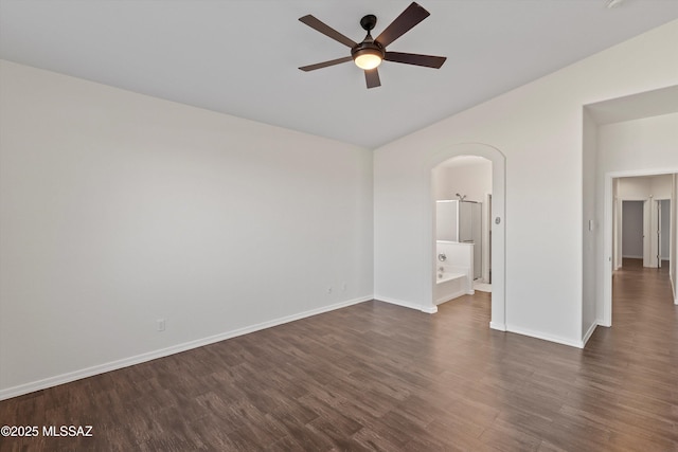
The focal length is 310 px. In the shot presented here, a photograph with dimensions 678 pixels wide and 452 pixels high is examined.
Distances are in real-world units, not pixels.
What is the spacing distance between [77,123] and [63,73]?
46 centimetres

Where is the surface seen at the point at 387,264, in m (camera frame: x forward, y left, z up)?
(5.88, -0.91, -0.72)

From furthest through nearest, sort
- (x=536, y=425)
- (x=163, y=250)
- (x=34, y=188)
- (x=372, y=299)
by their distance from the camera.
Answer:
(x=372, y=299) → (x=163, y=250) → (x=34, y=188) → (x=536, y=425)

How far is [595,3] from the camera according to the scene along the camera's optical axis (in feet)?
9.01

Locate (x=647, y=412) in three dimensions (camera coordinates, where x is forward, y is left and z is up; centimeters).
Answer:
(244, -242, -146)

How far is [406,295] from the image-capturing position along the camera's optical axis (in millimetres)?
5543

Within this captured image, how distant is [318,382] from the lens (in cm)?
298

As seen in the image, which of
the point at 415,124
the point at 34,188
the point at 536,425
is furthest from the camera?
the point at 415,124

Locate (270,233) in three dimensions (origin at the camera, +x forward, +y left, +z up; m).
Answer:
(4.57, 1.01, -0.11)

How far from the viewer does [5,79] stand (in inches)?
108

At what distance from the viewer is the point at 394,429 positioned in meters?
2.29

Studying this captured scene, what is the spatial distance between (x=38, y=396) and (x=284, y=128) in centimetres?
403

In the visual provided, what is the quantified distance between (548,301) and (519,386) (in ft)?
5.27

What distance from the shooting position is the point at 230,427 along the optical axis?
2.36 m

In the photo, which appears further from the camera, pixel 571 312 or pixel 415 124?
pixel 415 124

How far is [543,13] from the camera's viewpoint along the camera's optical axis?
280cm

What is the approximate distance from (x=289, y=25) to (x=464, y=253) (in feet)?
17.8

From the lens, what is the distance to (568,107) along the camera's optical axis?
3.76 meters

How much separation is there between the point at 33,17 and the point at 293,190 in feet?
10.3

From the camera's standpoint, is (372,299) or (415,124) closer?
(415,124)

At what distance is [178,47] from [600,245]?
5.83 meters

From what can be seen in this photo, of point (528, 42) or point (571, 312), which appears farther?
point (571, 312)

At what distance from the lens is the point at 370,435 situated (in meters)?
2.23
